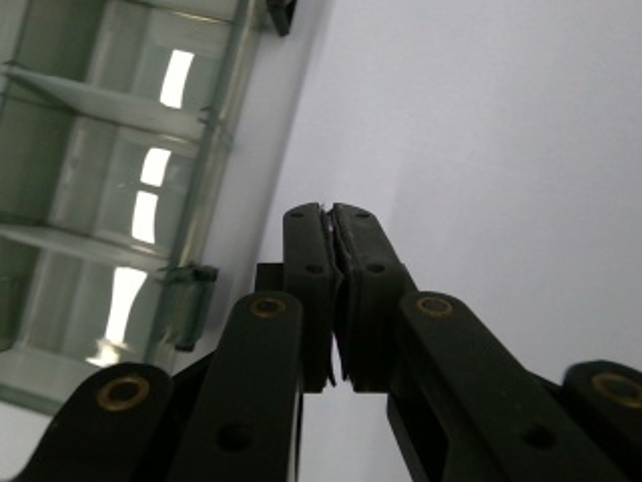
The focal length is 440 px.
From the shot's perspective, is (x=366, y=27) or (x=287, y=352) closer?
(x=287, y=352)

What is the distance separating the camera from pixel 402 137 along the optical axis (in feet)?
0.550

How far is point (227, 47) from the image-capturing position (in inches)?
5.03

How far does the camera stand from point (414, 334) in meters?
0.070

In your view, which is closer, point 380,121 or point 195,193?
point 195,193

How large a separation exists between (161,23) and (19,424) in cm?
16.9

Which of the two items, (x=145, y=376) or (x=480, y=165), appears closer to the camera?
(x=145, y=376)

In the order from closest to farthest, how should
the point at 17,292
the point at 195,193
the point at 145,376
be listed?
the point at 145,376 < the point at 195,193 < the point at 17,292

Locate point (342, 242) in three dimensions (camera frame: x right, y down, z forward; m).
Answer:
(0.004, 0.000, 0.095)

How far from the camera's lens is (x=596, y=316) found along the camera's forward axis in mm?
167

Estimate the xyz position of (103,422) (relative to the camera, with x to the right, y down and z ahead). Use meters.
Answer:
(-0.027, 0.022, 0.052)

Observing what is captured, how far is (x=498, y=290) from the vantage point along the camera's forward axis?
6.57 inches

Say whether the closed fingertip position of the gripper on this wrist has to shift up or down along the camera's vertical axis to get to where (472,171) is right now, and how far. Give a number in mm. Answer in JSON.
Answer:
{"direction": "up", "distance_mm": 28}

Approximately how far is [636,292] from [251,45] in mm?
173

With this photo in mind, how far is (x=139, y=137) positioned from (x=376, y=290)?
0.128 meters

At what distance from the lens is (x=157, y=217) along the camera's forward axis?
0.166m

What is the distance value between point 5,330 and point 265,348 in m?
0.143

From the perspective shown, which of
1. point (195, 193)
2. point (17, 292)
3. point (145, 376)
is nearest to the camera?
point (145, 376)

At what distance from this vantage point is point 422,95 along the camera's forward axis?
168 mm

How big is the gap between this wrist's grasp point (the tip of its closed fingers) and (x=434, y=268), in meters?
0.068

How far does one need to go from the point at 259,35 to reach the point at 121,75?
0.186 feet

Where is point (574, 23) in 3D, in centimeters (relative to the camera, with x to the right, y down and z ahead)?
(9.6, -8.2, 16.9)

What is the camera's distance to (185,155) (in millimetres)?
167

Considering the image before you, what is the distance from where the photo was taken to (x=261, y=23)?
0.165 m

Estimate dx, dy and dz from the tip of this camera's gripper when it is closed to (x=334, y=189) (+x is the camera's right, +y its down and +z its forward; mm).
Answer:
(1, -22, 55)

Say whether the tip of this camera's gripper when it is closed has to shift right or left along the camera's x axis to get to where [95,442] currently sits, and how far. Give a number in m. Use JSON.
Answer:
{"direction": "left", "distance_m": 0.030}

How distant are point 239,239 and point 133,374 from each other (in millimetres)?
108
